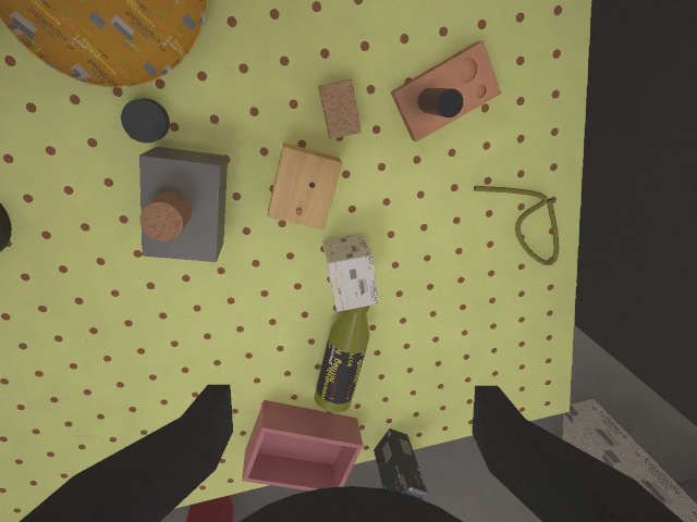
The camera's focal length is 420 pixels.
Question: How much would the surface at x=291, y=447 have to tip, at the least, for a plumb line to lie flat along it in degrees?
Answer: 90

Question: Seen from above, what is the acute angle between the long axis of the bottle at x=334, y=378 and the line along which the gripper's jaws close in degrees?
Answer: 77

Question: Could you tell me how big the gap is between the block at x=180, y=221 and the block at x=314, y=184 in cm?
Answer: 4.9

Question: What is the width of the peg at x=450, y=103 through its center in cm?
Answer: 2.6

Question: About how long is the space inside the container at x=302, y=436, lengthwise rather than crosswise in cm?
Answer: 13.2

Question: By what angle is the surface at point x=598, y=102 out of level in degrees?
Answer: 90

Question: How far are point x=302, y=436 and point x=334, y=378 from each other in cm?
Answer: 9.9

